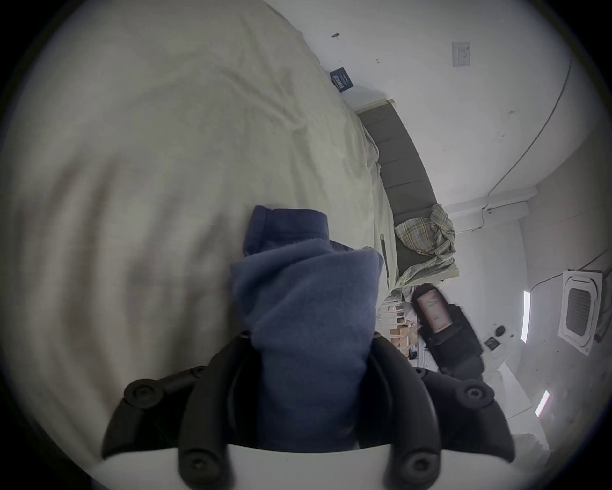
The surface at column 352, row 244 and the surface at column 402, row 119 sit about 153.9 cm from each other.
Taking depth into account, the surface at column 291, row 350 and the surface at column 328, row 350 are 1.6 cm apart.
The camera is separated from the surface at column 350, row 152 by 43.4 cm.
